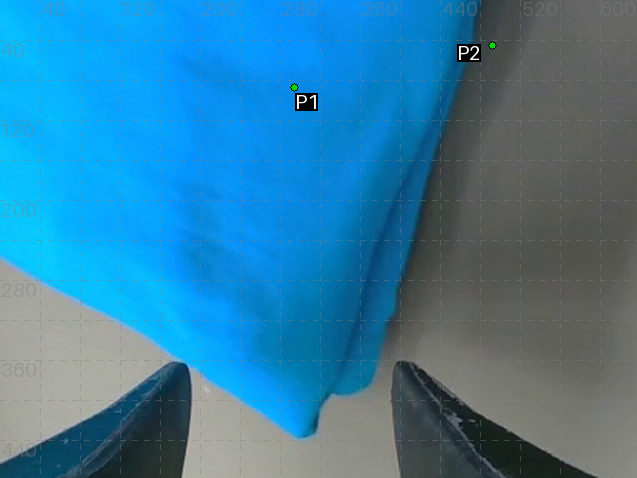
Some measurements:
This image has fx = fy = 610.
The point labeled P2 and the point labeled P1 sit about 44 mm from each other.
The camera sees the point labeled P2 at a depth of 138 mm.
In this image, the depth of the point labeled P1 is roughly 137 mm.
